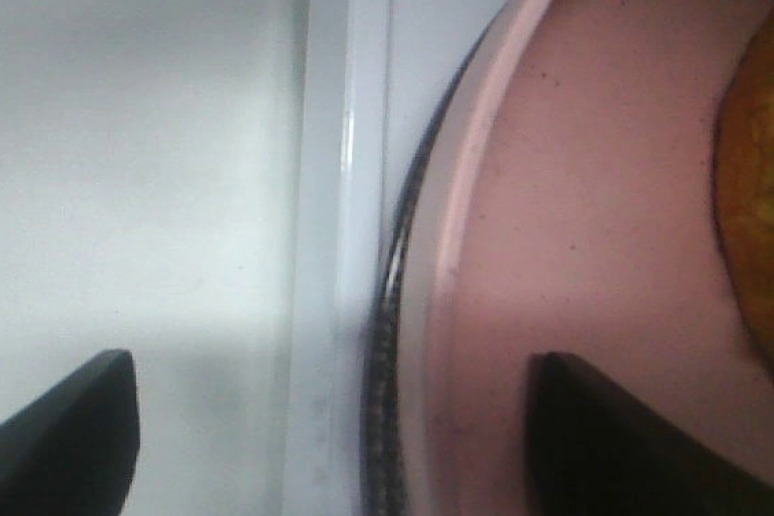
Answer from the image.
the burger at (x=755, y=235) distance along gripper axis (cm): 1.4
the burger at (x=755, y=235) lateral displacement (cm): 7.7 to the right
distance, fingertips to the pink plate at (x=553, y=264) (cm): 4.5
